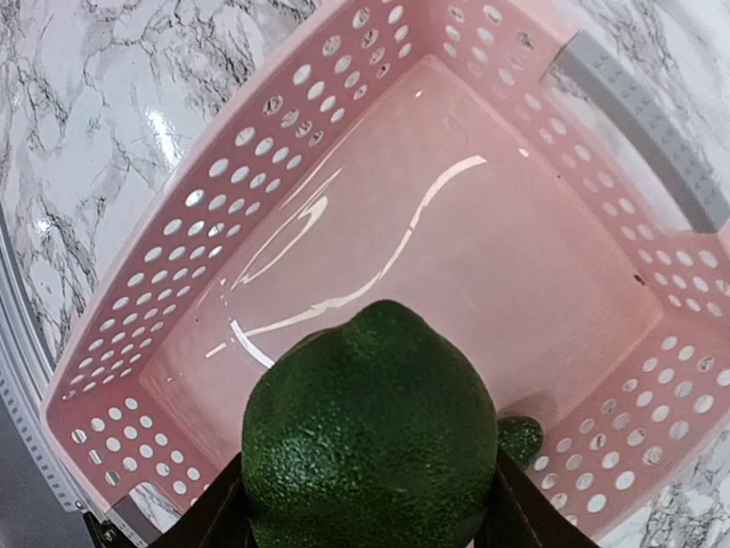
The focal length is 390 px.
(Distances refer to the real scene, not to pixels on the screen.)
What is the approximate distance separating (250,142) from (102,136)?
0.558ft

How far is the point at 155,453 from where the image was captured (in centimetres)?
19.9

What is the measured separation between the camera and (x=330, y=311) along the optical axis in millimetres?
202

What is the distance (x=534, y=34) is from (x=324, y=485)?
0.447 ft

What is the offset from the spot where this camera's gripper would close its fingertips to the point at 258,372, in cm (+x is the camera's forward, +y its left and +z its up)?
(12.0, 5.6, -0.6)

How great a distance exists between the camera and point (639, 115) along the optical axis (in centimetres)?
9.3

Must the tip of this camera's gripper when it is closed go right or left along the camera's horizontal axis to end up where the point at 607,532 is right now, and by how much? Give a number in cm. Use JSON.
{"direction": "right", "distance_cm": 9.6}

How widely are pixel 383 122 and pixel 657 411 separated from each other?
188mm

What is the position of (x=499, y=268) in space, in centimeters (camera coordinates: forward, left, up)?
(18.3, -7.0, 0.1)

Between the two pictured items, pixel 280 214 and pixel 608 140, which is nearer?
pixel 608 140

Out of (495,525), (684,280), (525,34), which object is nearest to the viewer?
(495,525)

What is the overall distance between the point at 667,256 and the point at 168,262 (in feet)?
0.704

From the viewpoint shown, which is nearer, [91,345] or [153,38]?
[91,345]

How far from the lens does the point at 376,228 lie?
193mm

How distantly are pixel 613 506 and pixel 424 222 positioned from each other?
0.505ft

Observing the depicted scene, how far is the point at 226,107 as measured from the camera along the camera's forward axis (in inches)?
4.61

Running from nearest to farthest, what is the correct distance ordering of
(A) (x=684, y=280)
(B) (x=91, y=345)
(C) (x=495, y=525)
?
1. (C) (x=495, y=525)
2. (A) (x=684, y=280)
3. (B) (x=91, y=345)

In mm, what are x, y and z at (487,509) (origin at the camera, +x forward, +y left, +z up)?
(70, -28, -51)

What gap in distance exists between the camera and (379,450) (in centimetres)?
6.3

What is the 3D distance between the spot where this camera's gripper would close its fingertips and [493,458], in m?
0.037

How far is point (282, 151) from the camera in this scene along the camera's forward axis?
0.164 metres

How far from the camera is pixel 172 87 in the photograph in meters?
0.210

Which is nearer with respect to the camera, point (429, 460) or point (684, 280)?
point (429, 460)

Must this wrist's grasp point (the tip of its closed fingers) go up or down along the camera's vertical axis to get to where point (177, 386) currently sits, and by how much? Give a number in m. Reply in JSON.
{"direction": "down", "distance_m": 0.022}

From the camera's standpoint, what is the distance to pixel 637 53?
6.23 inches

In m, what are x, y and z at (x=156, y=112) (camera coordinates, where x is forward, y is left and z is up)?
(0.214, 0.126, 0.100)

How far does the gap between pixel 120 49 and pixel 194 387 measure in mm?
241
